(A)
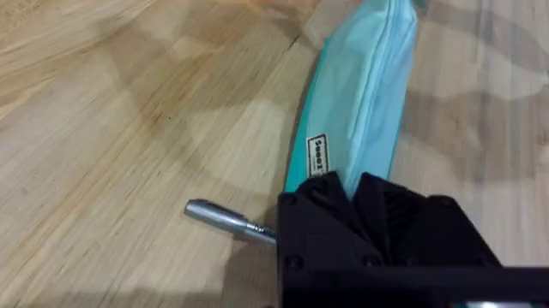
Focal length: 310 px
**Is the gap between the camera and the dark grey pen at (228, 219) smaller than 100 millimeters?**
no

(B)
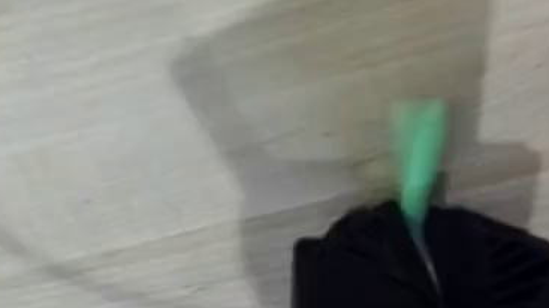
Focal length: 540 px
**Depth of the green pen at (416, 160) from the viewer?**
195 millimeters

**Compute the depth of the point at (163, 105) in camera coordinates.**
189 millimeters

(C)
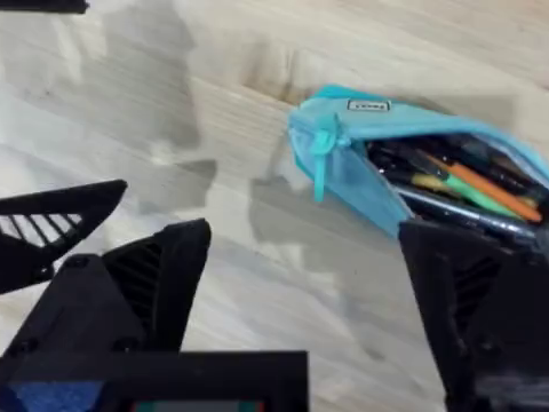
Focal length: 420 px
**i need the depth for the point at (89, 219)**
225 millimeters

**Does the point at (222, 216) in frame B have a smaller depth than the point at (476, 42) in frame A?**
yes

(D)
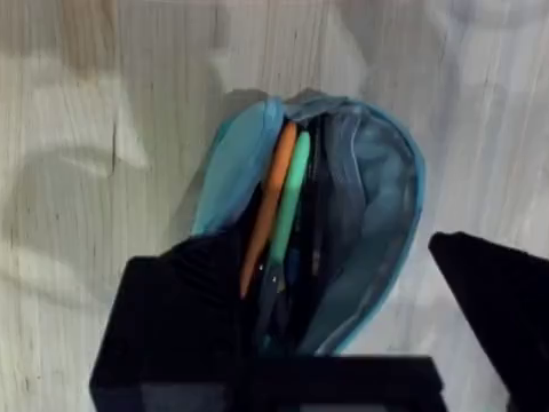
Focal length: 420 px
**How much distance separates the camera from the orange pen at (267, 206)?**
253 millimeters

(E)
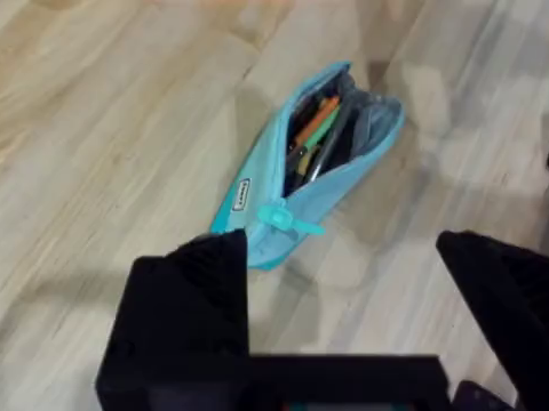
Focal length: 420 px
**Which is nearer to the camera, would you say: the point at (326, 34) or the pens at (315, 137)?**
the pens at (315, 137)

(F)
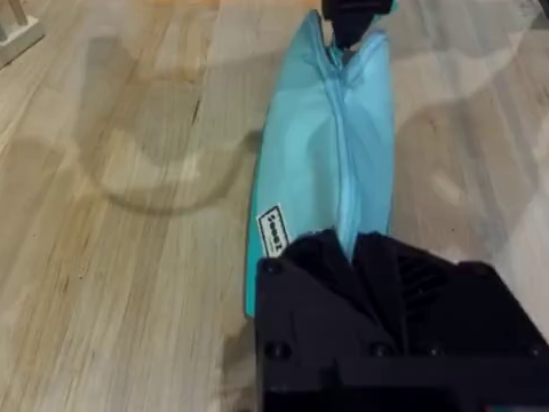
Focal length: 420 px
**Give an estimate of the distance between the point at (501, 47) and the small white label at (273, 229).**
377 millimeters

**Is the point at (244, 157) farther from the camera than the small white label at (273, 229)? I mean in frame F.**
yes

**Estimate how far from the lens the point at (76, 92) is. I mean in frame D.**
241 millimeters

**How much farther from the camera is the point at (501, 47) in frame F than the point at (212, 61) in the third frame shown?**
90 millimeters

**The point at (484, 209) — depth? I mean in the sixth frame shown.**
335 millimeters

